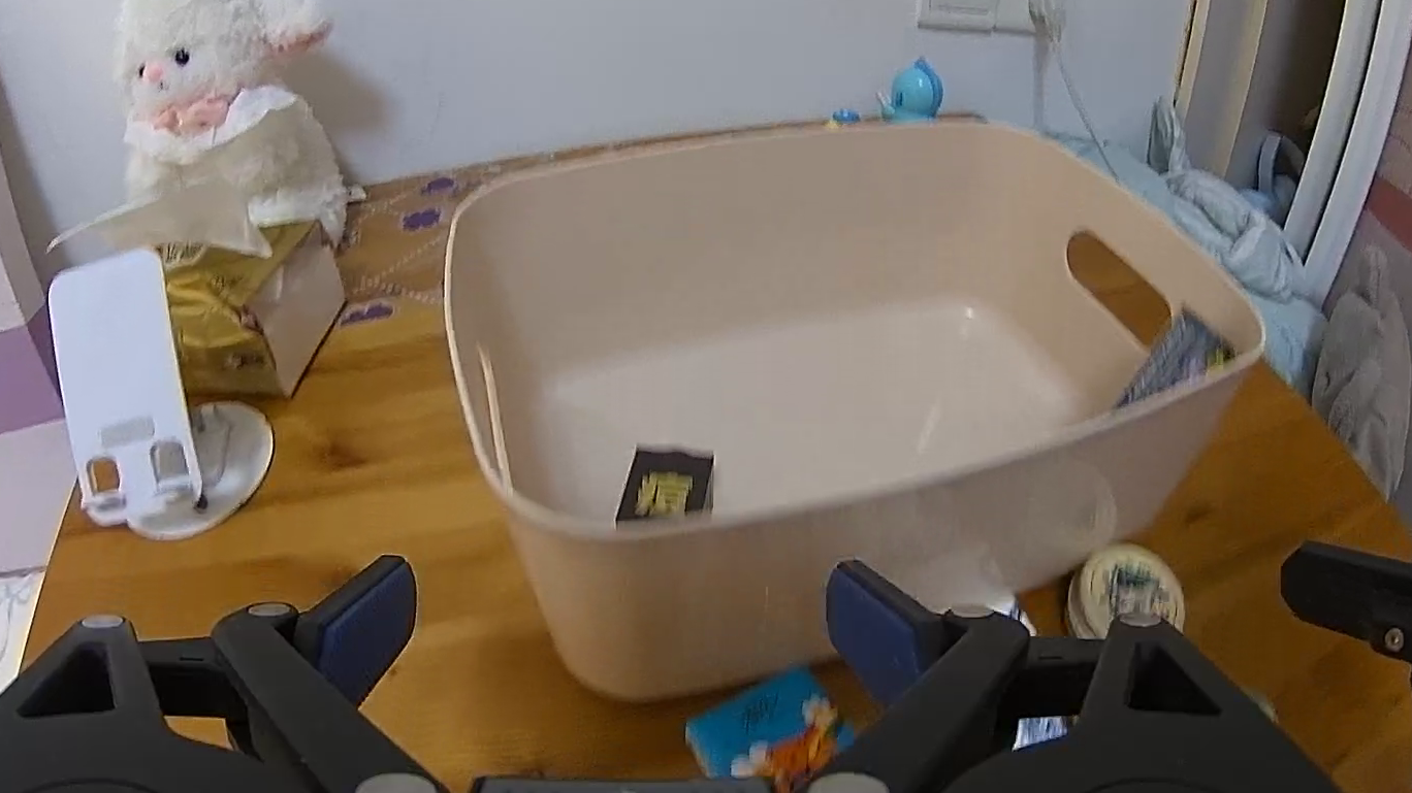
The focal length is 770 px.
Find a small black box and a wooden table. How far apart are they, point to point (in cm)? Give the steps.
Small black box: at (668, 488), depth ≈ 29.9 cm
Wooden table: at (377, 495), depth ≈ 35.0 cm
Difference across the image ≈ 13.4 cm
Depth difference = 35.0 − 29.9 = 5.1 cm
Straight-line distance = √(difference across the image² + depth difference²) = √(13.4² + 5.1²) = 14.3 cm
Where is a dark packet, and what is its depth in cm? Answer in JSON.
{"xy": [1173, 357], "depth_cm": 24.7}
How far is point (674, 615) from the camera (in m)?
0.209
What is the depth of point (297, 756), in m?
0.065
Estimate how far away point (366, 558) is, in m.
0.323
